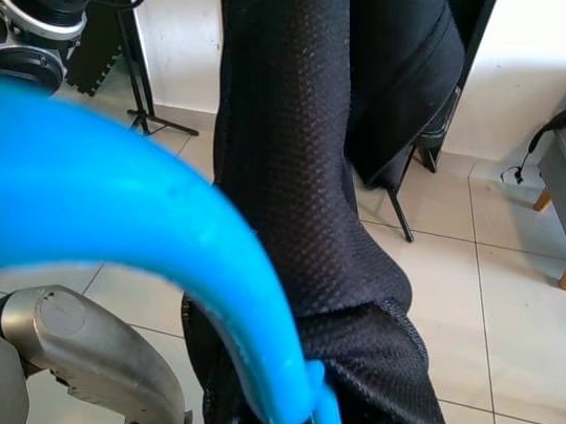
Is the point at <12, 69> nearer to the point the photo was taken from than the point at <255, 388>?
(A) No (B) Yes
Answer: (A)
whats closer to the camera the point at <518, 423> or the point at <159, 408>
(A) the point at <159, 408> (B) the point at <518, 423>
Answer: (A)
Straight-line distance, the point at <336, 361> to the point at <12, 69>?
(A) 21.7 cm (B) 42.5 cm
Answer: (B)
